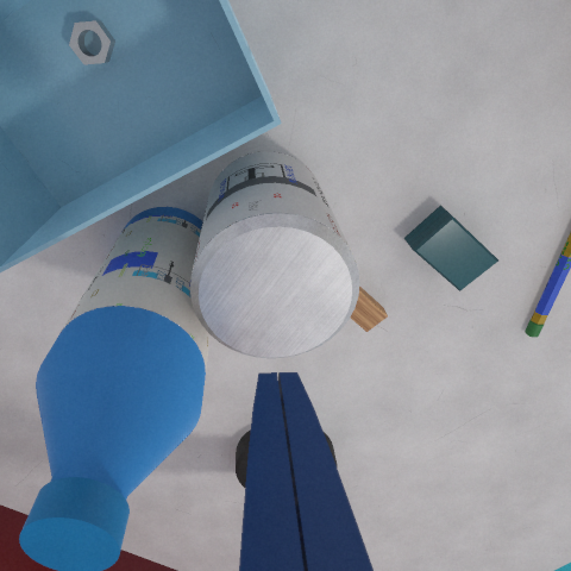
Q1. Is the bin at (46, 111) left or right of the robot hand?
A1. left

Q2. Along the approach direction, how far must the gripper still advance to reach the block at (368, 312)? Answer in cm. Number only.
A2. 16.2

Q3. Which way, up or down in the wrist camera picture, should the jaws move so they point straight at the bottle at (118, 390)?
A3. down

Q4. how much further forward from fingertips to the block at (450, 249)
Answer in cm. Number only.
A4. 15.2

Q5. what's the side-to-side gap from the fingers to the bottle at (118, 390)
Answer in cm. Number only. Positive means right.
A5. -5.4

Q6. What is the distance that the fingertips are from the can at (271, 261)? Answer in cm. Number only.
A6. 6.5

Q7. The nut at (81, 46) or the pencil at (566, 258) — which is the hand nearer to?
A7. nut

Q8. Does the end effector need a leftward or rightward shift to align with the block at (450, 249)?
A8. right

